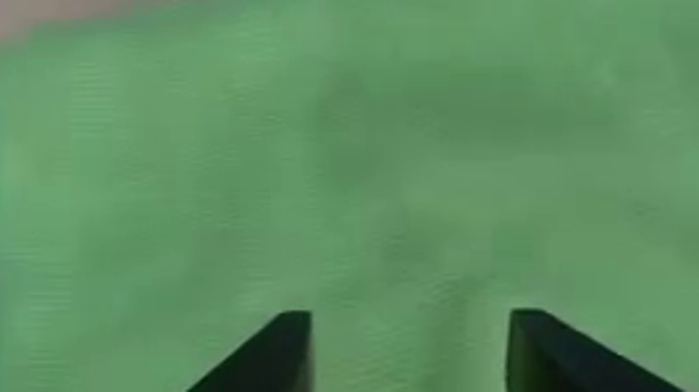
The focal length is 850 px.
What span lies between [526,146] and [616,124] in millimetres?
22

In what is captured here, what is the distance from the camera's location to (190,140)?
217 mm

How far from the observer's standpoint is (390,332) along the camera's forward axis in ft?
0.592

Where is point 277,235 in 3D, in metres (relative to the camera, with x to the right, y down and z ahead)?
(-0.017, 0.009, 0.195)

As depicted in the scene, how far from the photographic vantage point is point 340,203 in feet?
0.649

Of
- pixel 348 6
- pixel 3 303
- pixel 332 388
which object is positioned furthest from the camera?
pixel 348 6

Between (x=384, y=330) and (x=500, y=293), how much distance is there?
1.04 inches

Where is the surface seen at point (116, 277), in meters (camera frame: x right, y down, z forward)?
(-0.054, 0.019, 0.196)

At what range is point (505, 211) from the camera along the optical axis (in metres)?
0.195

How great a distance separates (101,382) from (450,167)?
0.092 meters

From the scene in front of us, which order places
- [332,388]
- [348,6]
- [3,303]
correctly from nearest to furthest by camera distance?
1. [332,388]
2. [3,303]
3. [348,6]

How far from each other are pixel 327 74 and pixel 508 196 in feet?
0.191

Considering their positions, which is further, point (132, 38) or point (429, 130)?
point (132, 38)

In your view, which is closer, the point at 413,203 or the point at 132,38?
the point at 413,203

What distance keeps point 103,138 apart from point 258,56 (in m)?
0.046

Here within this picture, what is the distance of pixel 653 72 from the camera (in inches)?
8.31

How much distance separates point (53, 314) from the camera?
0.196 metres

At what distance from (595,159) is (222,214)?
88mm

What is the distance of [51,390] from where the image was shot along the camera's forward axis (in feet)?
0.607

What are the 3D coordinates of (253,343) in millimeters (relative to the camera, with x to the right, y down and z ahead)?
(-11, 16, 95)

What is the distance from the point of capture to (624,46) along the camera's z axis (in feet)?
0.709

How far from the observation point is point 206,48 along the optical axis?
0.235 meters
